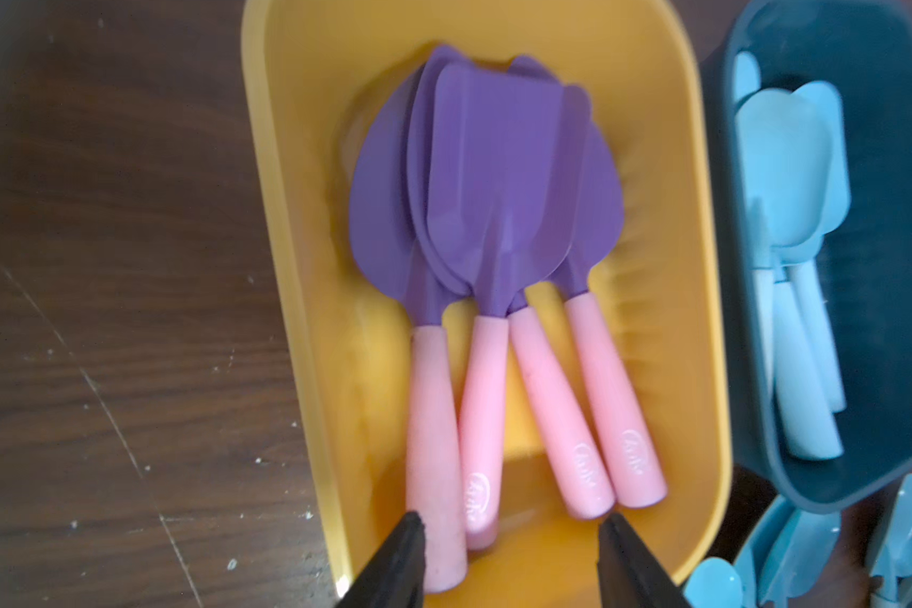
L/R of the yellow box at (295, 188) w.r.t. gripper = Left
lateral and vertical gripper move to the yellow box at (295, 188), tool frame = Left: 6.9 cm; up: 6.6 cm
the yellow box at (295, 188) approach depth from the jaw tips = 5.8 cm
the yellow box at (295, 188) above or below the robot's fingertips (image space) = Above
